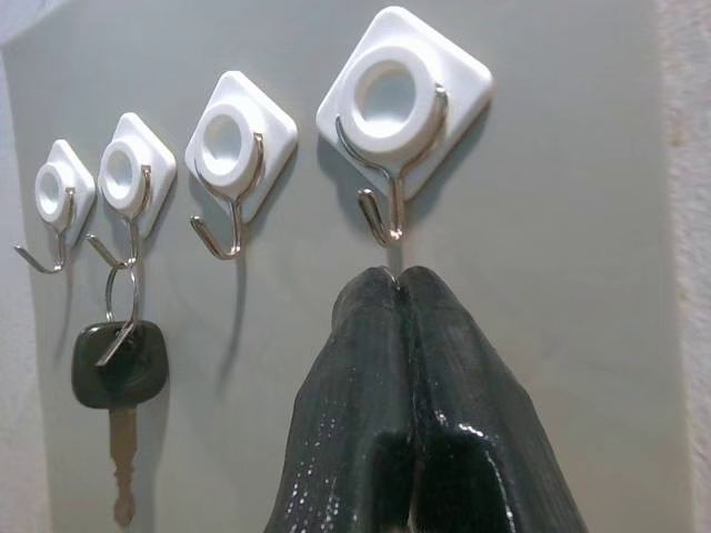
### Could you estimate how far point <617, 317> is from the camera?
Approximately 9.7 cm.

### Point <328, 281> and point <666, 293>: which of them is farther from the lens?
Point <328, 281>.

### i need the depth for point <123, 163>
Approximately 18.1 cm.

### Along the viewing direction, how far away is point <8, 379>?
Approximately 27.4 cm.

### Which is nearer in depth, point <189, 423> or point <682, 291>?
Point <682, 291>.

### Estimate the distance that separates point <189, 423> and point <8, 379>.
Approximately 17.3 cm.

